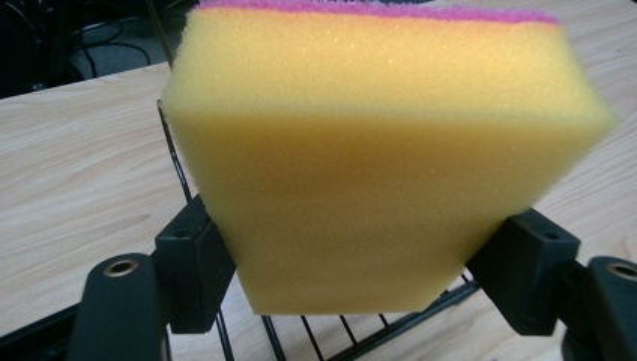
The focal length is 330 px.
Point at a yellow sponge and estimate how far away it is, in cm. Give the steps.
Position in the image: (376, 158)
Endpoints: (184, 157), (580, 157)
Size in pixels = 580 - 184 = 396 px
Real size ≈ 5.9 cm
Distance = focal length · real size / size in pixels = 330 · 5.9 / 396 = 4.9 cm
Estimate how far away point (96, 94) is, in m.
0.304
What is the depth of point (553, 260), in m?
0.065
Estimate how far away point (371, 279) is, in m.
0.091
